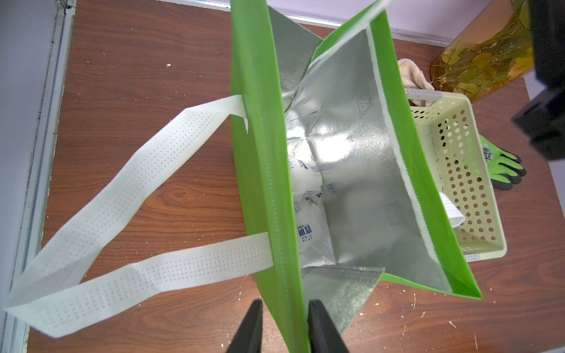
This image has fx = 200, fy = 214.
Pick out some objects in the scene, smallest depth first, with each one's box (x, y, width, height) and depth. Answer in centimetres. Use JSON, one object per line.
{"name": "amber transparent container", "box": [431, 0, 103, 102], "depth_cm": 39.9}
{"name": "cream plastic basket", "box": [406, 89, 101, 173], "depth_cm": 43.9}
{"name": "green black glove", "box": [480, 135, 46, 55], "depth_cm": 46.6}
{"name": "beige cloth", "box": [398, 59, 37, 47], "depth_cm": 47.8}

